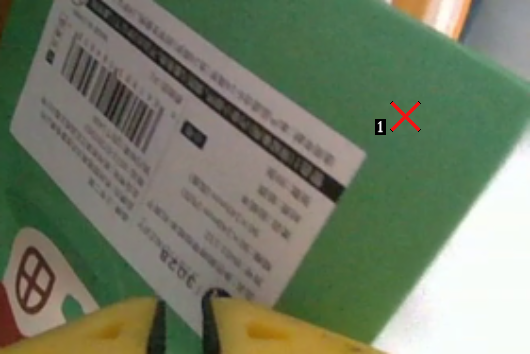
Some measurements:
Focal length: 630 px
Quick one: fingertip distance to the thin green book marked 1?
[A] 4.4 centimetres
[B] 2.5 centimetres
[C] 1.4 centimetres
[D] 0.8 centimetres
[A] 4.4 centimetres
